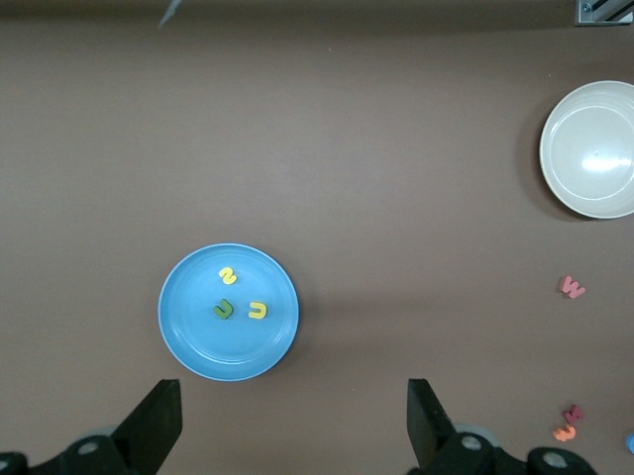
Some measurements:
From where this photo was taken, how far away is point (123, 243)?
a) 121 millimeters
b) 56 millimeters
c) 259 millimeters
d) 557 millimeters
-> d
Can you tell how far point (346, 136) is from the camera?
a) 370 millimeters
b) 560 millimeters
-> b
Distance between point (339, 82) and point (75, 251) please
a) 456 millimeters
b) 665 millimeters
-> a
